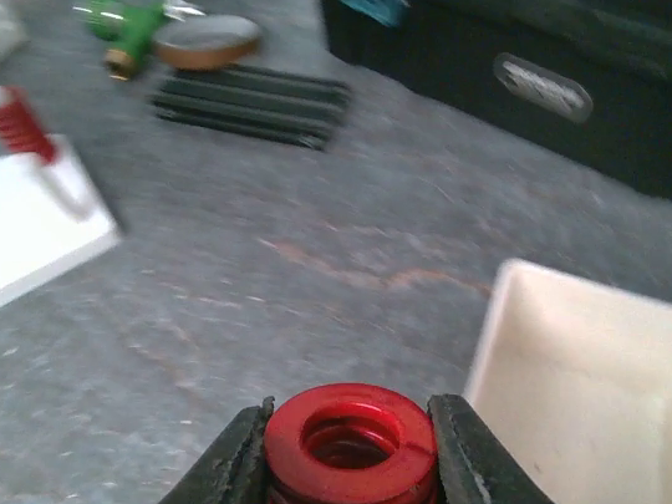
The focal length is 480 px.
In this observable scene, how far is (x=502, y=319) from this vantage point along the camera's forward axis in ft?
0.694

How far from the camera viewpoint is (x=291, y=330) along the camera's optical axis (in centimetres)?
28.5

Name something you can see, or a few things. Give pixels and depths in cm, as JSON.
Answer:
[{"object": "large red spring", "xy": [350, 436], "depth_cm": 9.1}, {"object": "small red spring", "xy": [15, 120], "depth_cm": 32.4}, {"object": "white bin", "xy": [589, 386], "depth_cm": 24.5}]

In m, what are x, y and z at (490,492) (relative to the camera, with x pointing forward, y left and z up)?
(0.057, -0.019, -0.029)

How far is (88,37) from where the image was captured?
18.77 inches

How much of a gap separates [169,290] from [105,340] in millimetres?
48

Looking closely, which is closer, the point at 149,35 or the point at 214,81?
the point at 214,81

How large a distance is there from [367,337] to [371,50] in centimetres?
23.9

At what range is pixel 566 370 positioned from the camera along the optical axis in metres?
0.243

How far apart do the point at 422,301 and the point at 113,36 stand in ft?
1.277

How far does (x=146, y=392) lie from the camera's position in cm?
27.0

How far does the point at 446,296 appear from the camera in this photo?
290 millimetres

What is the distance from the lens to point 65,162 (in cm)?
36.1

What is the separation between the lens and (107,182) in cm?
36.4

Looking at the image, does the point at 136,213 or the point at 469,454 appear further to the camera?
the point at 136,213

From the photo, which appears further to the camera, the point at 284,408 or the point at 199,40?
the point at 199,40

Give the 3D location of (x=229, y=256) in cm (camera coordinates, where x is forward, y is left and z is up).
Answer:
(31.8, 7.0, -0.3)

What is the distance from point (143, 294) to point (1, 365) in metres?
0.091
